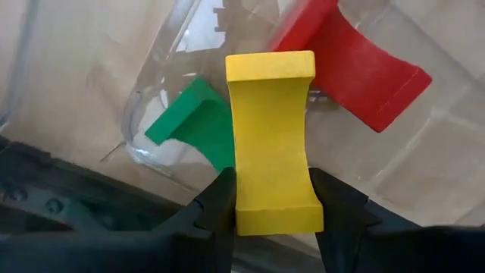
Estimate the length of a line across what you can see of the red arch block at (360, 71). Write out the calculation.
True size ~ 6.0 cm
Edges: (296, 19), (405, 108)
Size in the image = sqrt((405 - 296)**2 + (108 - 19)**2) = 141 px
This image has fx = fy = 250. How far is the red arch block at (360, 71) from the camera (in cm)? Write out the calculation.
Distance from the camera = focal length * true size / size in the image = 250 * 6.0 / 141 = 10.6 cm
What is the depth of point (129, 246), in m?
0.036
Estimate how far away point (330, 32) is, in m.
0.099
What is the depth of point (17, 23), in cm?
12.2
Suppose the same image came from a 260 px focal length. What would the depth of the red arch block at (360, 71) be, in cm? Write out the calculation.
Distance from the camera = focal length * true size / size in the image = 260 * 6.0 / 141 = 11.1 cm
